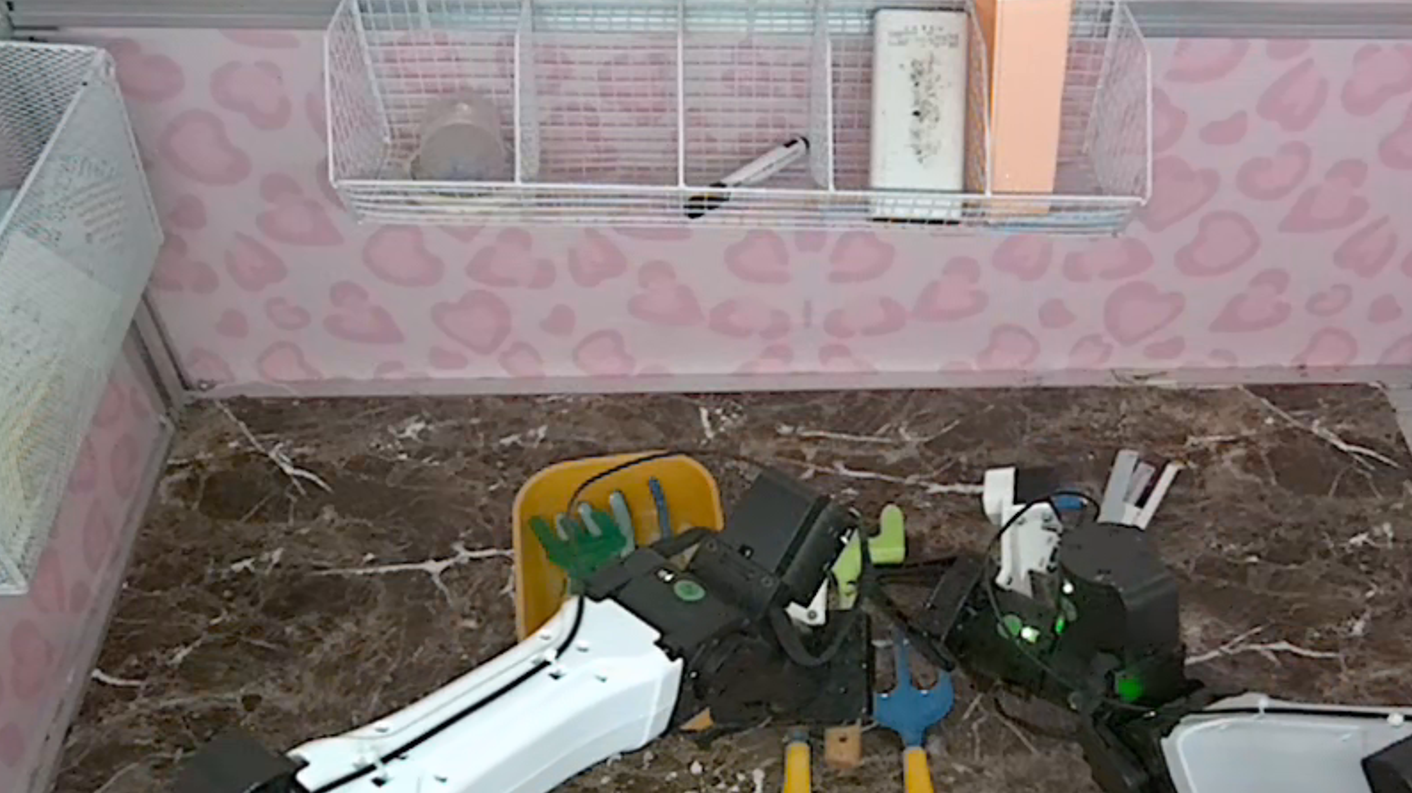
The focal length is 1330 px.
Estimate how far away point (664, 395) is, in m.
1.239
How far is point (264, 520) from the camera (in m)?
1.141
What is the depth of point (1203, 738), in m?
0.691
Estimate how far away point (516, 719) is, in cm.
55.1
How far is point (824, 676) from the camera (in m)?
0.784
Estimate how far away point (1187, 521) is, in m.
1.136
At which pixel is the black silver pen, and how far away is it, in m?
(701, 203), 0.926 m
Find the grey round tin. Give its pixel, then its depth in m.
(456, 148), 0.987 m
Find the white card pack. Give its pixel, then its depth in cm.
(916, 59), 93.8 cm
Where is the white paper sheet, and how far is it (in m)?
(29, 322), 0.886 m
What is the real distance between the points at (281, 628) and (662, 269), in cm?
44.5
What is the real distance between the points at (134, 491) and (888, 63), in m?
0.777
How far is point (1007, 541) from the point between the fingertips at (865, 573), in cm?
10.7
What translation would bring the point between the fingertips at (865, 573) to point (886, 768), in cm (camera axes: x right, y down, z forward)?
2.2, 14.8, 6.2
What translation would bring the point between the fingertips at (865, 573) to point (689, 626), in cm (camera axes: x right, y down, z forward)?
-11.1, 0.8, -29.7
